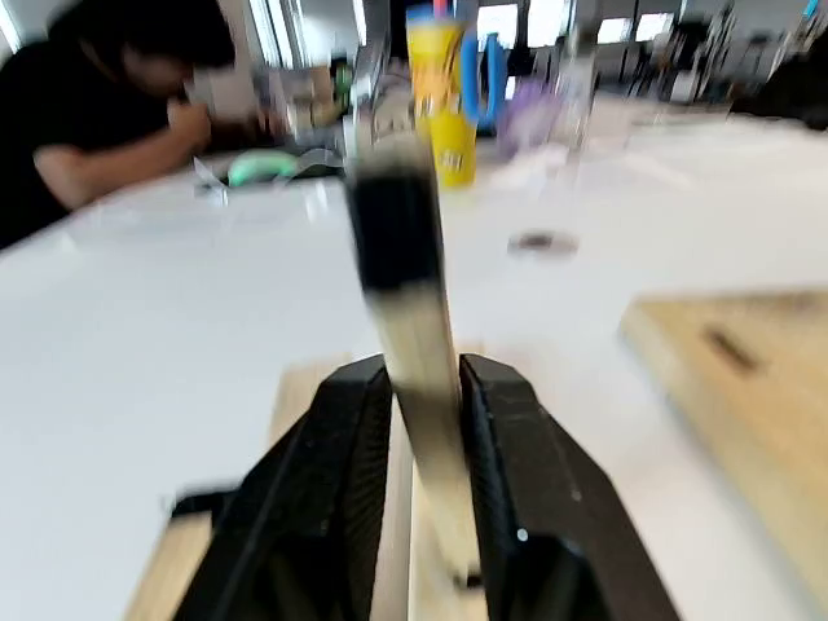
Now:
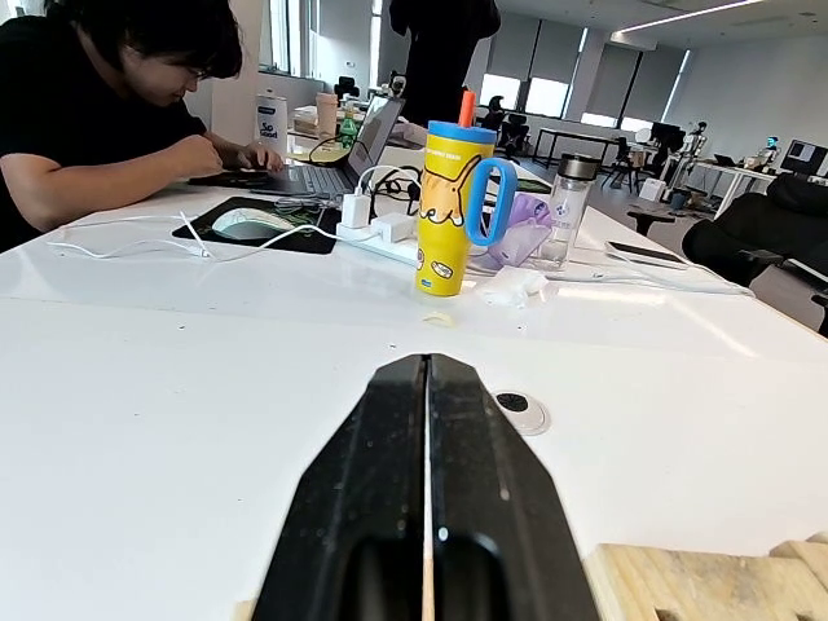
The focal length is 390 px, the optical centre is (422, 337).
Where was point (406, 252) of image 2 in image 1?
hidden
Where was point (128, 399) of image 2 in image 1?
[176, 288]
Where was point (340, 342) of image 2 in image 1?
hidden
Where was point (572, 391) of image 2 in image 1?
[601, 227]
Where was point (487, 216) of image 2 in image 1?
[488, 87]
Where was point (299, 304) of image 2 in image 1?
[317, 213]
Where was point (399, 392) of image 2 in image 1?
on the gripper
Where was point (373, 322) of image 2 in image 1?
hidden
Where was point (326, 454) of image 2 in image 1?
on the gripper
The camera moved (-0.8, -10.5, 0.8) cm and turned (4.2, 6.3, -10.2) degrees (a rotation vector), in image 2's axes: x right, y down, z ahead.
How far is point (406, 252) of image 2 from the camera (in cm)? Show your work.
In image 1: hidden, so can't triangulate
Depth by eye ≈ 63.5 cm
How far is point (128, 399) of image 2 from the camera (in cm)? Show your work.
In image 1: (176, 288)
Lens distortion: small
Without the rotation = (176, 288) rotated by (-4.2, -6.3, 10.2) degrees = (126, 264)
Parallax in y = 264 - 399 = -135 px
Pixels from centre = 264 - 337 = -73 px
Depth = (focal length * move down - pixels from centre * move ahead) / parallax = (390 * (-10.5) - (-73) * 0.8) / (-135) = (-4095 - (-58.4)) / (-135) = -4036.6 / (-135) = 29.9 cm
